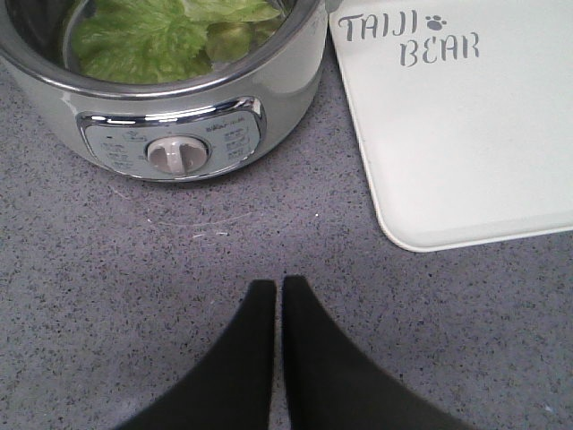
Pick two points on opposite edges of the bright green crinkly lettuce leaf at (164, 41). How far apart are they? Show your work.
True span ~ 14.1 cm
Edge pixels: (72, 41), (250, 41)
Apparent span = 250 - 72 = 178 px
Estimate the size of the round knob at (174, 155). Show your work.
True span ~ 3.8 cm
Edge pixels: (147, 155), (207, 155)
Apparent span = 207 - 147 = 60 px
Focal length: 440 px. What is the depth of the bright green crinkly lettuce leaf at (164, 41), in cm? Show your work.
Depth = focal length * true span / apparent span = 440 * 14.1 / 178 = 34.9 cm
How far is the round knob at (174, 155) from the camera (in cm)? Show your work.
Depth = focal length * true span / apparent span = 440 * 3.8 / 60 = 27.9 cm
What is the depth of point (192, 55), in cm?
33.4
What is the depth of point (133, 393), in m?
0.32
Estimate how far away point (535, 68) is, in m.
0.42
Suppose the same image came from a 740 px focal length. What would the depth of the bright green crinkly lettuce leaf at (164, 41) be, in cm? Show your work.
Depth = focal length * true span / apparent span = 740 * 14.1 / 178 = 58.6 cm
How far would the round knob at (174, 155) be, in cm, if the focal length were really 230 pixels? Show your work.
Depth = focal length * true span / apparent span = 230 * 3.8 / 60 = 14.6 cm
